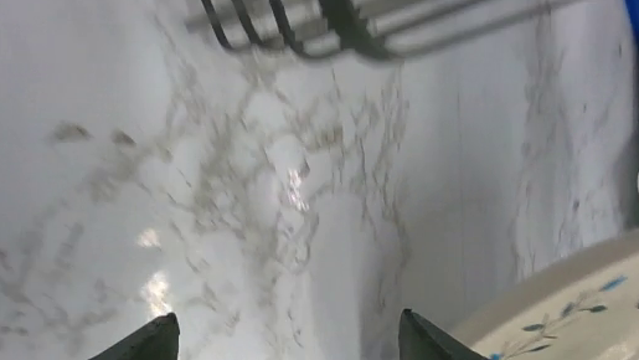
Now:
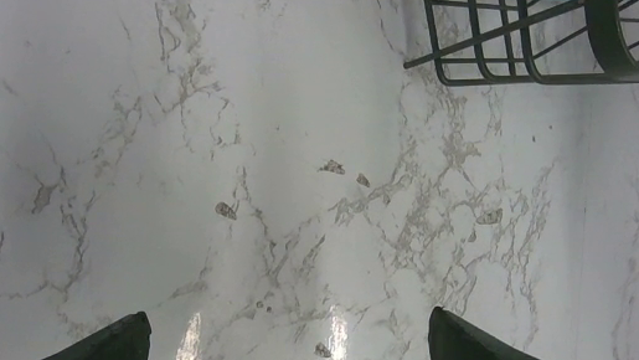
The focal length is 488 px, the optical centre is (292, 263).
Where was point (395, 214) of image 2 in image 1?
[182, 169]
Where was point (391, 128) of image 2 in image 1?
[151, 59]
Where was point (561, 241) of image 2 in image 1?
[430, 144]
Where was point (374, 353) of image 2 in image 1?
[190, 338]
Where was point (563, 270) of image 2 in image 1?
[437, 176]
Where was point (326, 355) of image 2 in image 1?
hidden
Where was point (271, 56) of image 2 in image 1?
out of view
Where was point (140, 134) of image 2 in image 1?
out of view
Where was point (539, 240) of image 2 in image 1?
[399, 150]
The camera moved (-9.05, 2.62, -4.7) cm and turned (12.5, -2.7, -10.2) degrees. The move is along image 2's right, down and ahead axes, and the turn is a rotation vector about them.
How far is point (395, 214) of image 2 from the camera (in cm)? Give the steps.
Match in image 1: (182, 169)
Lens distortion: small
Corrected for the turn = (182, 169) rotated by (-12.5, 2.7, 10.2) degrees = (216, 261)
Disparity in x = 216 - 395 = -179 px
Pixels from centre = 216 - 292 = -76 px
Depth = (focal length * move right - pixels from centre * move ahead) / disparity = (488 * (-9.05) - (-76) * (-4.7)) / (-179) = (-4416.4 - 357.2) / (-179) = -4773.6 / (-179) = 26.7 cm
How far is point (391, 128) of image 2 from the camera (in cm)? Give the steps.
Match in image 1: (151, 59)
Lens distortion: small
Corrected for the turn = (151, 59) rotated by (-12.5, 2.7, 10.2) degrees = (210, 159)
Disparity in x = 210 - 391 = -181 px
Pixels from centre = 210 - 292 = -82 px
Depth = (focal length * move right - pixels from centre * move ahead) / disparity = (488 * (-9.05) - (-82) * (-4.7)) / (-181) = (-4416.4 - 385.4) / (-181) = -4801.8 / (-181) = 26.5 cm
